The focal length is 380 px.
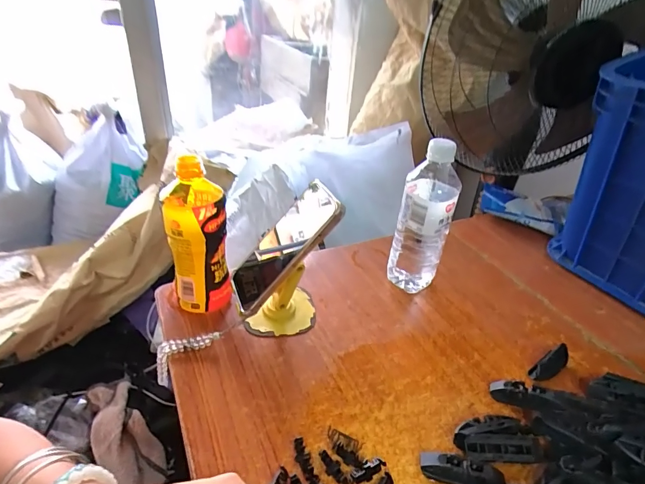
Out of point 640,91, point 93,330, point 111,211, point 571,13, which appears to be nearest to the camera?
point 640,91

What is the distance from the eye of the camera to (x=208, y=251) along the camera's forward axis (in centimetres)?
43.9

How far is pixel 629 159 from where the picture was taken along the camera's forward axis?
481mm

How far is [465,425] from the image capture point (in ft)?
1.180

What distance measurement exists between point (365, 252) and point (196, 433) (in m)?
0.369

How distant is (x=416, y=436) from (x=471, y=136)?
543 millimetres

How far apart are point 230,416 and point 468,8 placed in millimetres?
626

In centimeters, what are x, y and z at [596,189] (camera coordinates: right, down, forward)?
(40.3, -7.6, 54.8)

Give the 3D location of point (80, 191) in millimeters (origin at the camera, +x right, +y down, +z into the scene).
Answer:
(-660, -137, 1058)

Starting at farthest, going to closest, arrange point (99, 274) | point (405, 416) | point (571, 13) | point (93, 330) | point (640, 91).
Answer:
point (93, 330), point (99, 274), point (571, 13), point (640, 91), point (405, 416)

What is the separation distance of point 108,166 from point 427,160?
904 mm

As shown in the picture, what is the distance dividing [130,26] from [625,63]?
1005 mm

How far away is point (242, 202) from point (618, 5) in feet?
2.314

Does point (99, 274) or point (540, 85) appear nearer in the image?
point (540, 85)

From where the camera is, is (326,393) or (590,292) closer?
(326,393)

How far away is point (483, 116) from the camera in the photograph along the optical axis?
65.4 cm

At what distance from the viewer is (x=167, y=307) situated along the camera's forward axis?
1.613 ft

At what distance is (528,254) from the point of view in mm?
654

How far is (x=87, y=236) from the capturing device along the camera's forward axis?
1.111 meters

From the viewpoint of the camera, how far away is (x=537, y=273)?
0.613 m

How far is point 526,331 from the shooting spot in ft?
1.644

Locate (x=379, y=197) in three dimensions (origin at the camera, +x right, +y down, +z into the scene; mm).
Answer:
(166, -126, 1087)

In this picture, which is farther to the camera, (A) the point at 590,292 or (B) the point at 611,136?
(A) the point at 590,292
